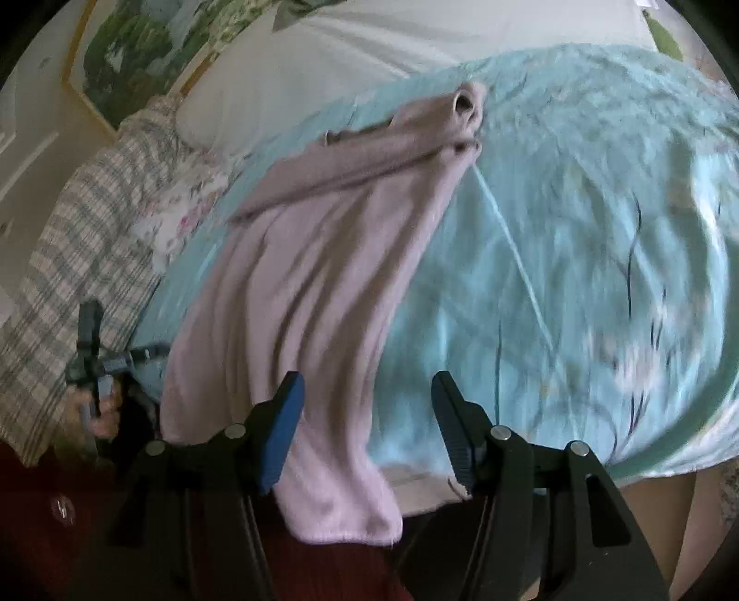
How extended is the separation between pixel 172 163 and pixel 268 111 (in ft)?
1.459

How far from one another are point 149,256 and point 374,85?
0.793 m

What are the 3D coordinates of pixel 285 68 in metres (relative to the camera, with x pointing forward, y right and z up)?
(0.511, -0.205, 0.603)

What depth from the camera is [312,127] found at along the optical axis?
659mm

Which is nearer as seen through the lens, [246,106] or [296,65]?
[296,65]

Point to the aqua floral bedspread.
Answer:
(578, 241)

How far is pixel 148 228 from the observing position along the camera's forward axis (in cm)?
65.0

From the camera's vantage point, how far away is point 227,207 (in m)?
0.691

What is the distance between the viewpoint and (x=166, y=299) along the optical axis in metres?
0.583

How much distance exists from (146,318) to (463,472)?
797 millimetres

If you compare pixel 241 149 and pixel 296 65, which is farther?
pixel 241 149

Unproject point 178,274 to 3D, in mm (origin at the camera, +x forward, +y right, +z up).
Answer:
(626, -492, 85)

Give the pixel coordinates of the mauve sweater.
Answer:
(296, 287)

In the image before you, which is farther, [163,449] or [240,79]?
[240,79]

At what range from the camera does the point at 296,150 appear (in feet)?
2.066

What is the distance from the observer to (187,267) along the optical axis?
0.618m

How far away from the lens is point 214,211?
741mm

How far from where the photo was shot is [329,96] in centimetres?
57.6

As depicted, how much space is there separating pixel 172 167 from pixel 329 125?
61.9 cm
